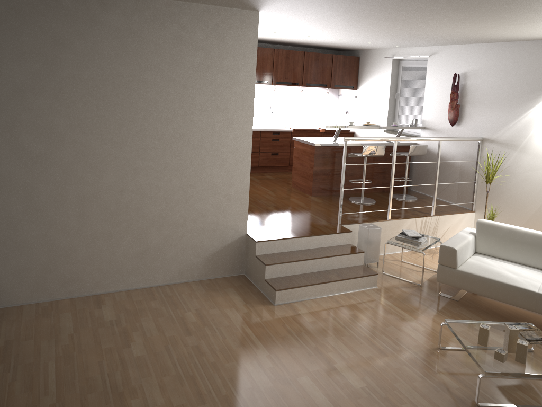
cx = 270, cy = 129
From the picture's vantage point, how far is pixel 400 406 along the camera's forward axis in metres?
3.08

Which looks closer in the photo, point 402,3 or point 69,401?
point 69,401

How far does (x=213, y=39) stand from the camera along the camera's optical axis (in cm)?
459

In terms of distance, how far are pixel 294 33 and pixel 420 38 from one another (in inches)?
68.2

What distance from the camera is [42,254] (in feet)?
13.6

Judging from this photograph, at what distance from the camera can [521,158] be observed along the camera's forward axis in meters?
5.92

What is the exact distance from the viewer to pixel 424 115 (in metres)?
7.43

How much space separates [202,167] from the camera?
4696 mm

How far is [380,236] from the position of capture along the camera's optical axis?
5415 mm

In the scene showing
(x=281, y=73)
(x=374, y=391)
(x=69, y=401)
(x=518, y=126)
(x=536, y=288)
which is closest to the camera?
(x=69, y=401)

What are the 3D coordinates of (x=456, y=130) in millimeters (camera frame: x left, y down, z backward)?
(-2744, 20, -6854)

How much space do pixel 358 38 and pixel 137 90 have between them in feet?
12.2

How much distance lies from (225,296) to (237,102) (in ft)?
6.30

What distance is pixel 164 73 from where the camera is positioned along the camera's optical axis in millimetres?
4417

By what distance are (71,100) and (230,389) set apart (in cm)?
268

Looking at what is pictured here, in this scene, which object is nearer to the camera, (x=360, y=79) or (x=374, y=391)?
(x=374, y=391)

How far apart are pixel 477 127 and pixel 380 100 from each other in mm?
2151

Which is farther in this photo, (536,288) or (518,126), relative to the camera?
(518,126)

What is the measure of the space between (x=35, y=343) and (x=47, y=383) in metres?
0.54

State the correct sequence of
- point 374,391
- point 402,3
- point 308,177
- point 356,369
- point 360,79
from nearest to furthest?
point 374,391 → point 356,369 → point 402,3 → point 308,177 → point 360,79

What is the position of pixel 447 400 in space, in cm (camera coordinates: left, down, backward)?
(-121, 186, -318)

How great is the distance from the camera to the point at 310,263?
480 cm

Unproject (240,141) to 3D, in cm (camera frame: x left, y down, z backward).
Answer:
(32, 13, -484)
